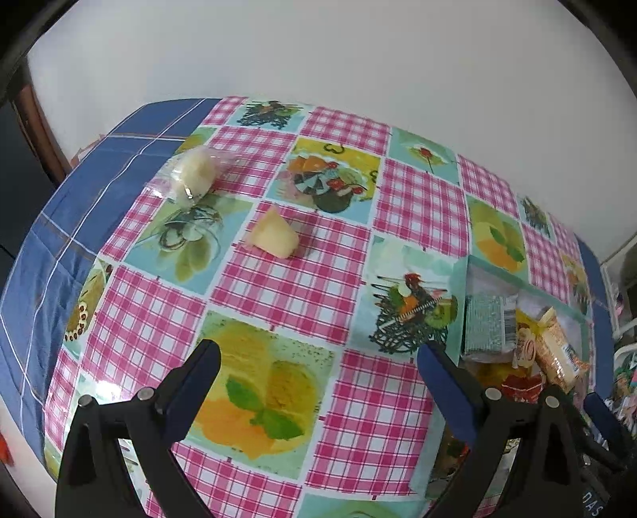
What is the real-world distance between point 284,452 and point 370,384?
90 millimetres

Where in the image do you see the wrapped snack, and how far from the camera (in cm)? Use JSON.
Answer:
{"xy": [193, 173], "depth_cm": 21.0}

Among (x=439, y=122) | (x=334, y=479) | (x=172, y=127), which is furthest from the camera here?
(x=172, y=127)

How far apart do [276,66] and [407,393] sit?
47.8 centimetres

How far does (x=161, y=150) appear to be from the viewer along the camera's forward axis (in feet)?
0.96

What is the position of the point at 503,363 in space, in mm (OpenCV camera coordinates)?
(162, 78, 157)

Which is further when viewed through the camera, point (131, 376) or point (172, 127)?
point (172, 127)

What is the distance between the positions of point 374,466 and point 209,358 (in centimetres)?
16.3

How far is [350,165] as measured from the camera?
283mm

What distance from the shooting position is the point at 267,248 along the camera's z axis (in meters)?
0.21

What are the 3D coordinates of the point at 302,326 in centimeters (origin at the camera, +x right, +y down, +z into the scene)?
(-1.3, 4.4, 20.1)

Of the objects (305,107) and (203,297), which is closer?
(203,297)

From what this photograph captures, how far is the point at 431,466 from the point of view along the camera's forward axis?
148mm

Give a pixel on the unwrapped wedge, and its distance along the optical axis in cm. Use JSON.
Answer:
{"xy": [276, 238], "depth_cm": 20.9}

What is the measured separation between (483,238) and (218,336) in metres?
0.32

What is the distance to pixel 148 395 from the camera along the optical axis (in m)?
0.06

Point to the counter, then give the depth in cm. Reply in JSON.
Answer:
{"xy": [302, 287], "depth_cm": 21.7}

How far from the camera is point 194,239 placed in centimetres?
22.6

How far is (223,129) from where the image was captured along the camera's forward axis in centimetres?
30.4

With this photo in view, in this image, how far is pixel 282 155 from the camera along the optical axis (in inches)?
11.19
